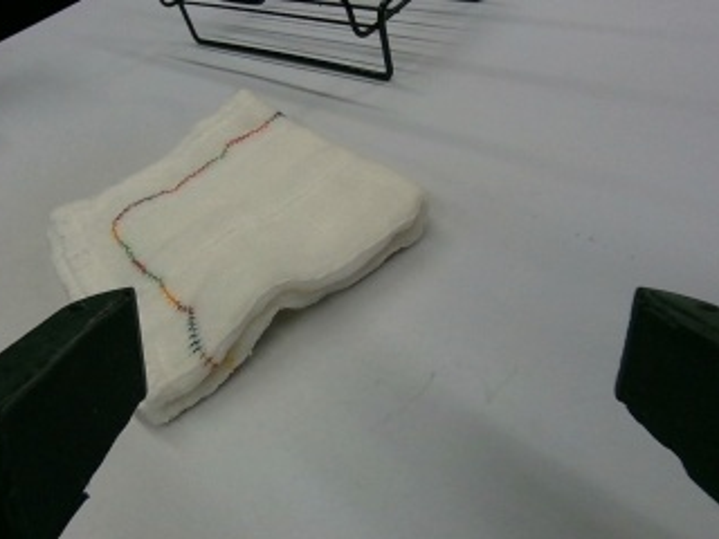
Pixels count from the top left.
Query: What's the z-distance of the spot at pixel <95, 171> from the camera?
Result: 28.9 cm.
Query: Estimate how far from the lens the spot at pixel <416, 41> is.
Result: 31.5 cm.
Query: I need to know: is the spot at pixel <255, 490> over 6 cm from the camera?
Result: Yes.
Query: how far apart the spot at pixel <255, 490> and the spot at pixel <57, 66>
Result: 45.3 cm.
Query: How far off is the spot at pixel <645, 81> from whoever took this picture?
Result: 24.0 cm.
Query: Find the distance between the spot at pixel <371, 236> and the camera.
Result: 18.9 cm.
